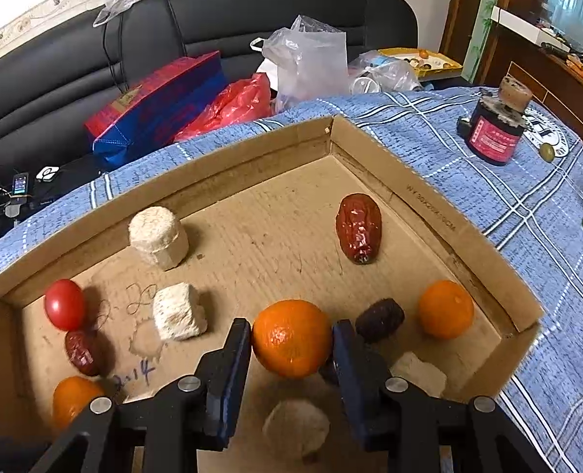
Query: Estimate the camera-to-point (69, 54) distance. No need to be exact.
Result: 0.60 m.
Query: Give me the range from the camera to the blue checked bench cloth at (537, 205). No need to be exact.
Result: 0.22 m.
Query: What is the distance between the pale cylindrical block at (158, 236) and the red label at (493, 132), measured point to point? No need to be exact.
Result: 0.30 m.
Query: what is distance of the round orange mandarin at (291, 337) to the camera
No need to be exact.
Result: 0.10 m.
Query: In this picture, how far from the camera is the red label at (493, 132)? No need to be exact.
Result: 0.23 m.
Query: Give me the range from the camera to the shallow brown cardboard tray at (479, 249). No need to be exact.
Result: 0.15 m.
